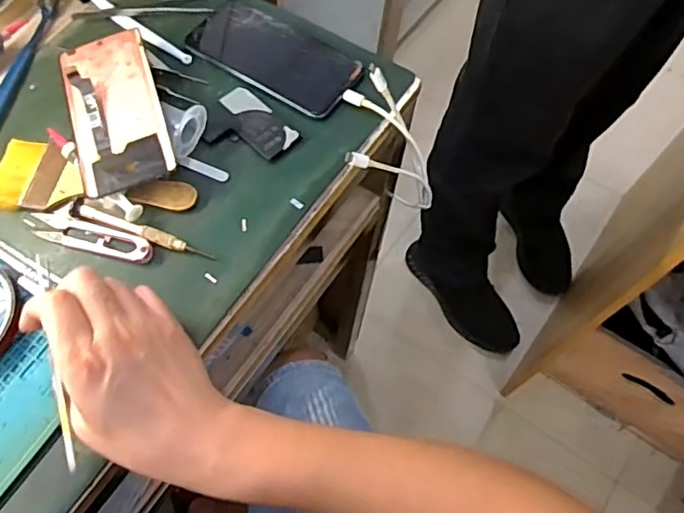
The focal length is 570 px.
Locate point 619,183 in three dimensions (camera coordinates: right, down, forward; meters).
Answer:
(0.633, -0.169, 1.386)

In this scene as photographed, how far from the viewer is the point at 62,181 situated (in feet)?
1.393

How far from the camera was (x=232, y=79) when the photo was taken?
48.8cm

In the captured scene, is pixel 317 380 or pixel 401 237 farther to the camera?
pixel 401 237

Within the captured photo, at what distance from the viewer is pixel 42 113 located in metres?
0.462

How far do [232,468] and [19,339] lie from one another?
177 millimetres

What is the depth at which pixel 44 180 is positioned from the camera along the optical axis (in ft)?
1.389

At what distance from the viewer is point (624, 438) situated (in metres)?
1.129

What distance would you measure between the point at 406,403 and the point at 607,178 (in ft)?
2.331

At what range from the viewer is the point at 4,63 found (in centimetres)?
47.9

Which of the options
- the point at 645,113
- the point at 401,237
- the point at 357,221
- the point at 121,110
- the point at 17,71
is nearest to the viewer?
the point at 121,110

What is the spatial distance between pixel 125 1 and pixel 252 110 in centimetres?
18.9

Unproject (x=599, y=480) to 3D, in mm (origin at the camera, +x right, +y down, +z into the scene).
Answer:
(464, 408, 1081)

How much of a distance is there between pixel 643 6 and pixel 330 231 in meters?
0.402

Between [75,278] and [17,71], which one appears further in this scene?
[17,71]

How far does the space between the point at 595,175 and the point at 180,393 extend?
1.306 meters

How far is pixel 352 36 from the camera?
127.1 cm

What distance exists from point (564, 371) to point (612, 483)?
22.5cm

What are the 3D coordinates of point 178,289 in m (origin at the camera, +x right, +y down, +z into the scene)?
(-0.118, 0.024, 0.396)

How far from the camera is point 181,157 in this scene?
0.439m

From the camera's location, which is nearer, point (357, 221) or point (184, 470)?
point (184, 470)

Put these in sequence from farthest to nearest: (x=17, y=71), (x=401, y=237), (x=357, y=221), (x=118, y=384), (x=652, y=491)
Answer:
(x=401, y=237)
(x=652, y=491)
(x=357, y=221)
(x=17, y=71)
(x=118, y=384)

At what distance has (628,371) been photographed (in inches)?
39.36
